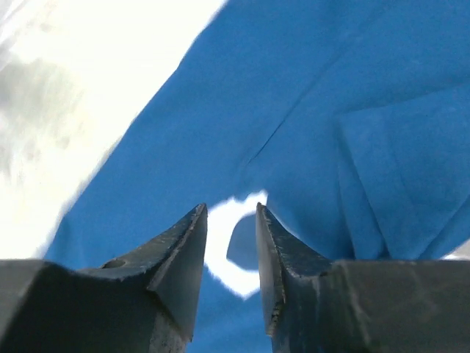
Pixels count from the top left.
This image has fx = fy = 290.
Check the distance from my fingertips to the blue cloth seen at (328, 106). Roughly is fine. 10 centimeters.
